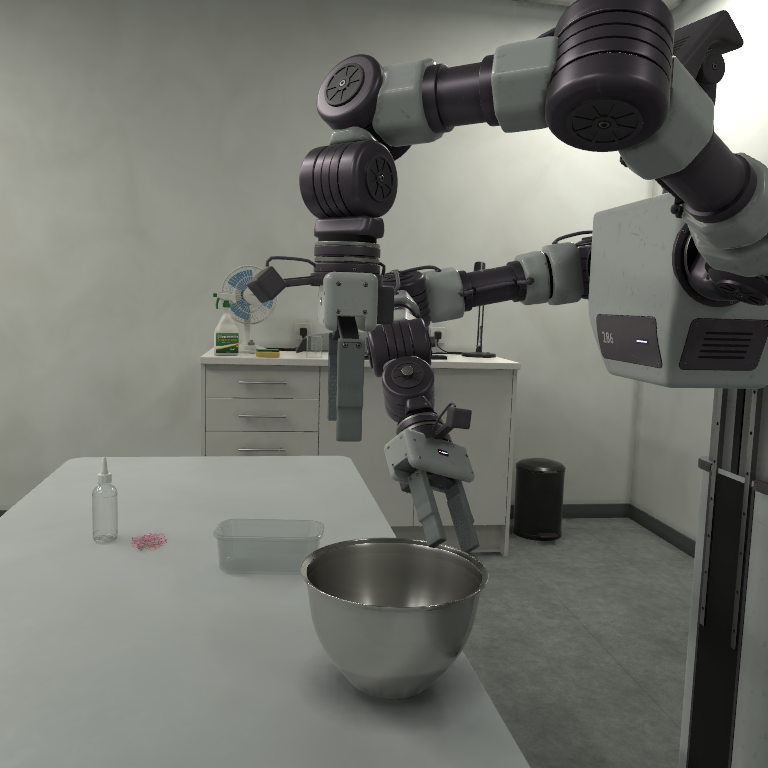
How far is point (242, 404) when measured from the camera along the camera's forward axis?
309.0 cm

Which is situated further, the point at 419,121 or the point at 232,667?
the point at 232,667

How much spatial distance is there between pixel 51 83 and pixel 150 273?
974mm

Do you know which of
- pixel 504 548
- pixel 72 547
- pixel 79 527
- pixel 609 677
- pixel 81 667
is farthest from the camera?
pixel 504 548

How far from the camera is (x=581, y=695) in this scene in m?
2.162

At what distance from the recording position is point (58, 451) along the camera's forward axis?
356.2 cm

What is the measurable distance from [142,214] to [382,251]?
119.2cm

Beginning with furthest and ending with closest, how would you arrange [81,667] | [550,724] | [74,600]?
[550,724], [74,600], [81,667]

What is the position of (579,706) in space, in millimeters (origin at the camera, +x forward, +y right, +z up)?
(2102, 573, -945)

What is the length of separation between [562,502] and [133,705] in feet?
10.340

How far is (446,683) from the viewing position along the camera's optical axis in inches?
30.45

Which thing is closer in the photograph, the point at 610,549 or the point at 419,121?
the point at 419,121

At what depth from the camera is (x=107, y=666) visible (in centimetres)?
78.7

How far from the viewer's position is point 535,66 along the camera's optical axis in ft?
1.915

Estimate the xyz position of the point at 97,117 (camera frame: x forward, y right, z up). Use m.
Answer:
(3.413, -1.364, 1.268)

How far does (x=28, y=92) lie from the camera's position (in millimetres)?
3357

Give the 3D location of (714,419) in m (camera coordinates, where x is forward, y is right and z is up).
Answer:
(1.140, 0.525, -0.056)

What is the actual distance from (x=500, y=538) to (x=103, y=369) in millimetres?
2106

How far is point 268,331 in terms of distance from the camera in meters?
3.644

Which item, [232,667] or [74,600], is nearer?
[232,667]

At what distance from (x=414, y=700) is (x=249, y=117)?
129.57 inches

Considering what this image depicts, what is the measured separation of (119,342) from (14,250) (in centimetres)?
64.1

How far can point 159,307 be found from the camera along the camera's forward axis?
3.553 meters
